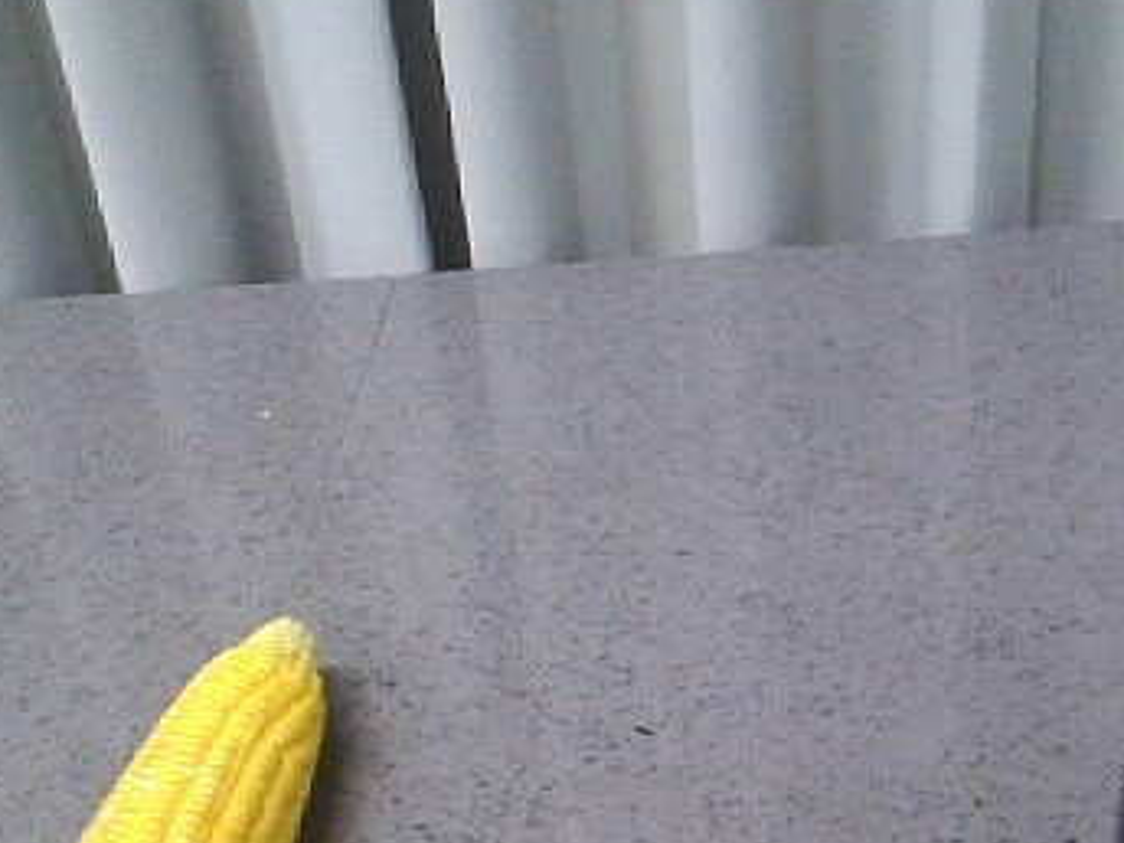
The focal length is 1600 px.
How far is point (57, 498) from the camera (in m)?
0.63
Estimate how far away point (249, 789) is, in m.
0.41
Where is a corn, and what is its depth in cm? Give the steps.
Pixel: (217, 769)
Edge pixels: (121, 771), (299, 836)
Apparent size = √((299 − 121)² + (836 − 771)²) = 189 px
True size ≈ 4.8 cm
Distance = focal length × true size / apparent size = 1600 × 4.8 / 189 = 40.6 cm
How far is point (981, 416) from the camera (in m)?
0.63
